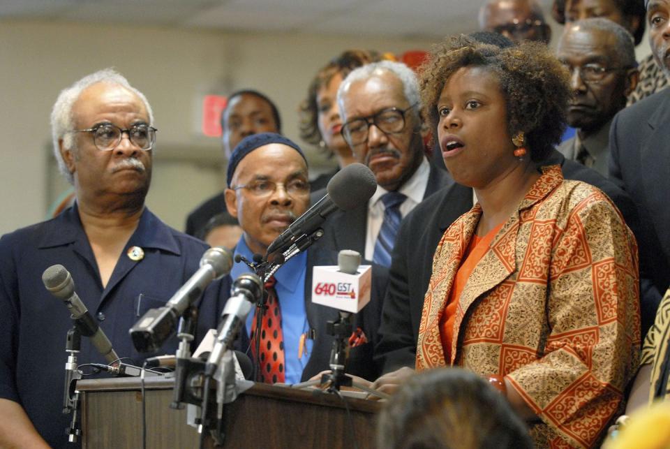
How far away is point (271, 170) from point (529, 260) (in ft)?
8.26

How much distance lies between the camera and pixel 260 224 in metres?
8.19

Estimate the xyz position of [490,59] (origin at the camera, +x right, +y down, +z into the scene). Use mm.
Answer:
(487, -516, 6527)

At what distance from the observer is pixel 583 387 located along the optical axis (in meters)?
5.54

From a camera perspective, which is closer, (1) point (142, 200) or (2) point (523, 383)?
(2) point (523, 383)

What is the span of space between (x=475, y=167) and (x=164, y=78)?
14127 millimetres

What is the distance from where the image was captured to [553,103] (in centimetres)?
656

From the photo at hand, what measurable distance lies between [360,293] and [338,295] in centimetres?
5

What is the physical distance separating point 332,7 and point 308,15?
0.55m

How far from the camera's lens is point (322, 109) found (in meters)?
11.2

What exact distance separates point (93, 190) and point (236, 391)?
2.96 metres

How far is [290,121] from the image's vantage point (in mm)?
21094

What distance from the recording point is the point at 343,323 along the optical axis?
5211 mm

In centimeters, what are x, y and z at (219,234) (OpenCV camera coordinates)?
(-64, 5, 1146)

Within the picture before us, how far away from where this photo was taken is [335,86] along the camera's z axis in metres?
11.2

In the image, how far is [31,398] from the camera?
7.11 meters

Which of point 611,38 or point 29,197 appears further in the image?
point 29,197

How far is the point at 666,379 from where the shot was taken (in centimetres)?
507

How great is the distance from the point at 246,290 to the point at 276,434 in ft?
1.32

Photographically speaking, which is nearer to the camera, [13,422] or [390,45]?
[13,422]

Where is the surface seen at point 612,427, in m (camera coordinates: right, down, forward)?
(0.73, 0.53, 5.44)

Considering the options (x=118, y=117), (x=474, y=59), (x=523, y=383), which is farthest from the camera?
(x=118, y=117)

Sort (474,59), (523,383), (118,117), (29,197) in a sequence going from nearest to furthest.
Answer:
(523,383) → (474,59) → (118,117) → (29,197)
